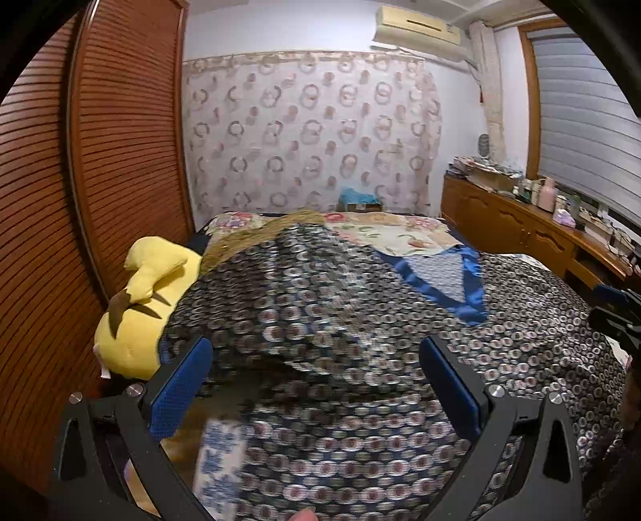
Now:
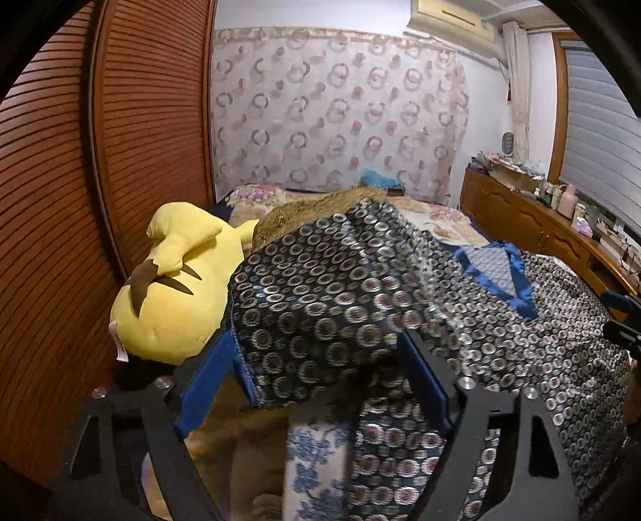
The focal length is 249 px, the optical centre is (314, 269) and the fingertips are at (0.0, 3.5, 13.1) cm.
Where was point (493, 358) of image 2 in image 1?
[415, 367]
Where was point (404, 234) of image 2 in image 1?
[323, 253]
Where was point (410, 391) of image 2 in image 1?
[294, 395]
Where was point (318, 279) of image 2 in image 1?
[232, 300]
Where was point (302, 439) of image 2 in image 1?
[212, 431]
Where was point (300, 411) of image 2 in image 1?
[210, 408]
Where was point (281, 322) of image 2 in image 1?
[191, 334]
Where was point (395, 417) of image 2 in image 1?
[284, 417]
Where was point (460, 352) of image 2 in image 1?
[367, 362]
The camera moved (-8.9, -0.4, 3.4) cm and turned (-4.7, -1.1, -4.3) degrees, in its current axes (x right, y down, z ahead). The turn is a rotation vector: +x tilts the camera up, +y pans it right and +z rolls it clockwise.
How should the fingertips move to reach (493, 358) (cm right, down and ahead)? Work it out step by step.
In image 1: (415, 367)
Lens distortion: too large to triangulate
Depth ≈ 20.5 cm
Right of the camera ≈ 19.5 cm
Down from the camera ≈ 9.6 cm
From the fingertips = (right, down, depth) − fingertips = (19.5, 9.6, 20.5) − (0.0, 3.5, 13.1) = (19.5, 6.1, 7.4) cm
If I closed now, would that point be between the fingertips? no
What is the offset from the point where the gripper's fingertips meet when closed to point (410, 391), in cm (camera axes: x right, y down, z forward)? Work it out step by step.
In image 1: (294, 395)
Lens distortion: too large to triangulate
Depth ≈ 15.4 cm
Right of the camera ≈ 6.9 cm
Down from the camera ≈ 8.8 cm
From the fingertips = (right, down, depth) − fingertips = (6.9, 8.8, 15.4) − (0.0, 3.5, 13.1) = (6.9, 5.3, 2.3) cm
If I closed now, would that point be between the fingertips? no
